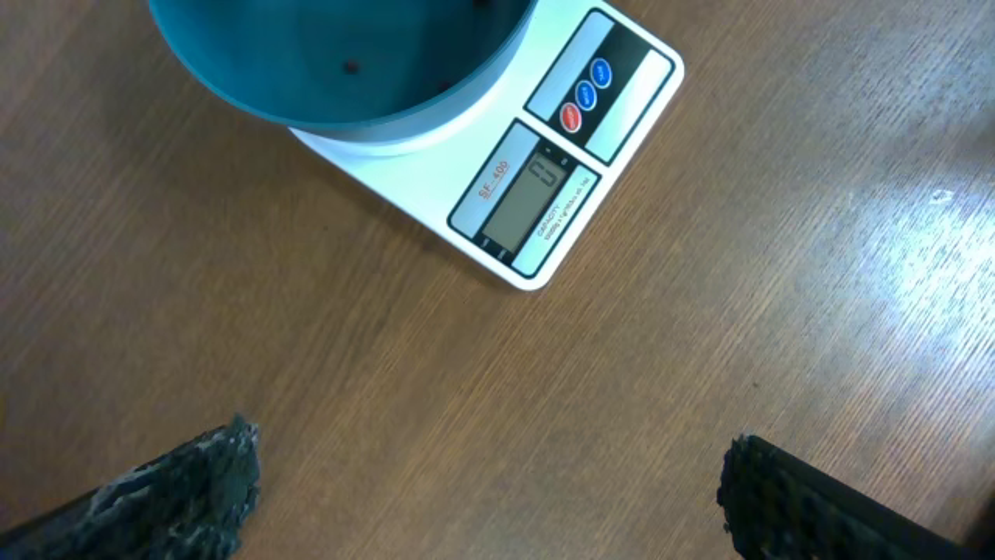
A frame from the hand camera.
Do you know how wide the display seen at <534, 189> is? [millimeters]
Close to 20mm.
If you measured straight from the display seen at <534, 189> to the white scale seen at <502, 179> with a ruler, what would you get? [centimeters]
About 1.7cm.
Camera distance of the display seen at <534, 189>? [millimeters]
269mm from the camera.
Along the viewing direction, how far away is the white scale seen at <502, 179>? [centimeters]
26.8cm from the camera.
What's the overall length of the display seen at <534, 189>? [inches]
2.0in or so.
